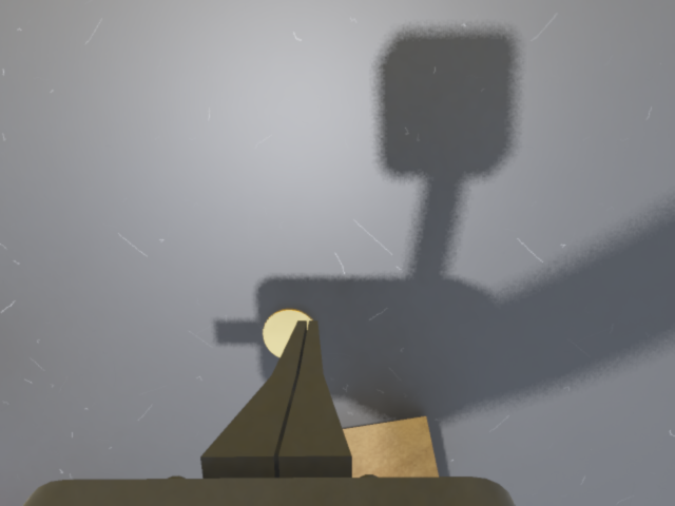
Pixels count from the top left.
Prompt: Distance of the coin at 282,328 from the lens?
Response: ~19.7 cm

Prompt: I'd like to know the distance between the block at 392,449 and the coin at 282,328.
Response: ~6.7 cm

Prompt: Say how far the spot at 592,91 is from the spot at 473,137.
Response: ~4.3 cm

Prompt: Measure how far the spot at 275,261 and the spot at 204,13 are from each other.
Response: ~9.4 cm

Prompt: Tell me the distance from the camera to the block at 392,449.
Response: ~19.1 cm

Prompt: Say whether the spot at 61,410 sits closer to the lens than the spot at 592,91 does. Reply YES or NO.
Response: NO

